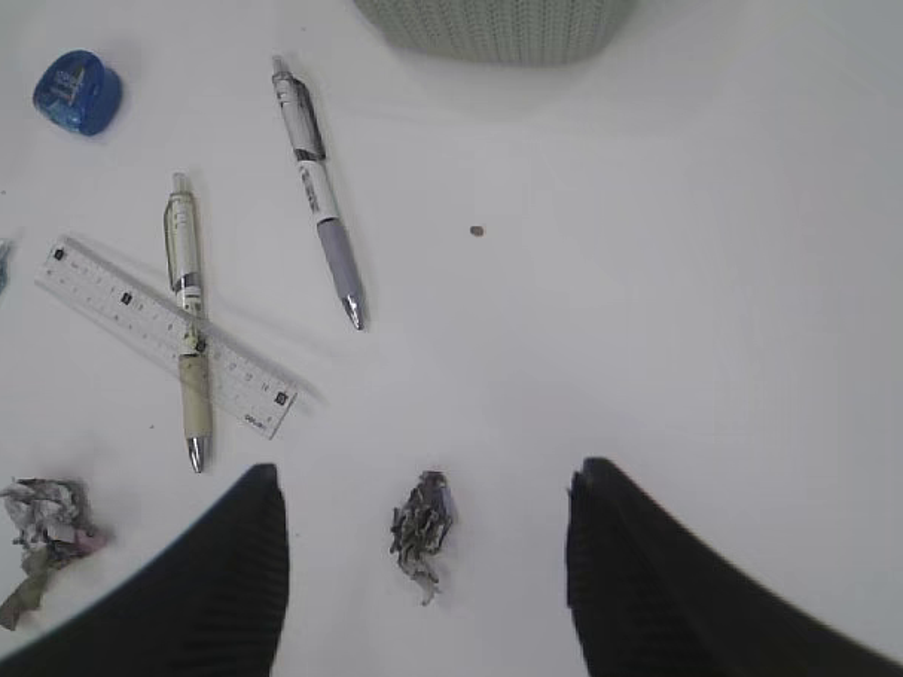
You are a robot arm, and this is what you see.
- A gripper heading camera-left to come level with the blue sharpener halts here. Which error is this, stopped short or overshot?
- stopped short
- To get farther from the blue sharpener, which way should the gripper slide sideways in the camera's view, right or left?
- right
